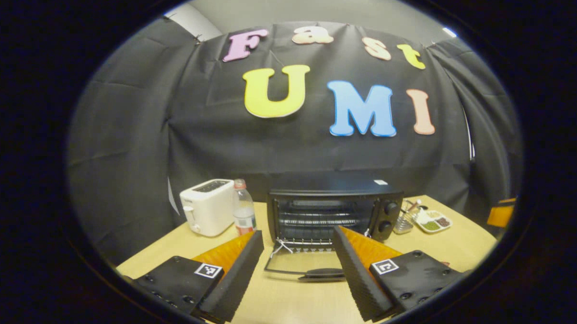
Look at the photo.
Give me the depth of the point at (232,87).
0.695 m
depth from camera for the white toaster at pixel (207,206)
0.410 m
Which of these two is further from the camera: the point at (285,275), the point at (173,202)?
the point at (173,202)
